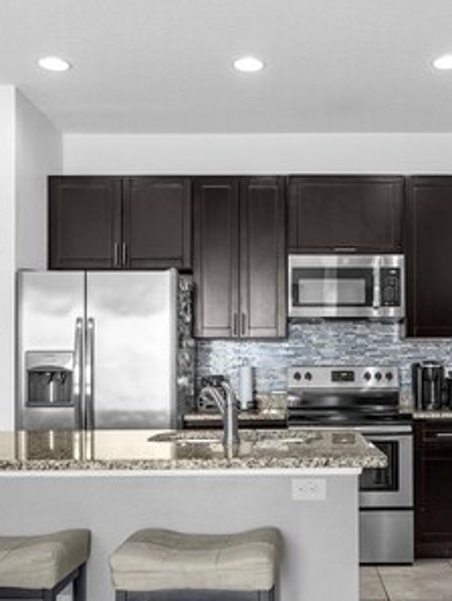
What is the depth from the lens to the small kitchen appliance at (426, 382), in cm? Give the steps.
Opposite edges: (428, 360), (428, 410)
Actual size parallel to the image plane ≈ 34.1 cm
Size in the image = 410 - 360 = 50 px
Focal length ≈ 740 px
Distance from the camera = focal length · actual size / size in the image = 740 · 34.1 / 50 = 504.7 cm
